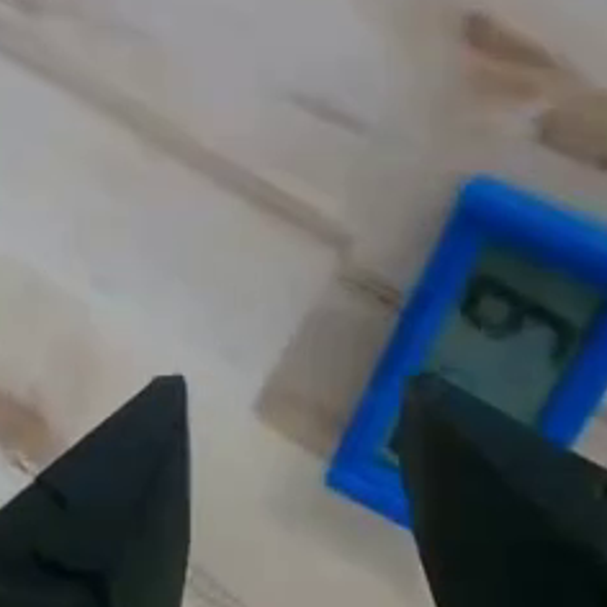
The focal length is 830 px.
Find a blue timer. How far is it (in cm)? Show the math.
Pixel: (505, 345)
Endpoints: (398, 324), (590, 416)
Size in the image = sqrt((590 - 398)^2 + (416 - 324)^2) = 213 px
Physical size: about 3.8 cm
Depth = focal length * physical size / size in the image = 830 * 3.8 / 213 = 14.8 cm
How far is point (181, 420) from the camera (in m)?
0.090
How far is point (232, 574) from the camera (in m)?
0.186
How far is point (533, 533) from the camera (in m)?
0.070
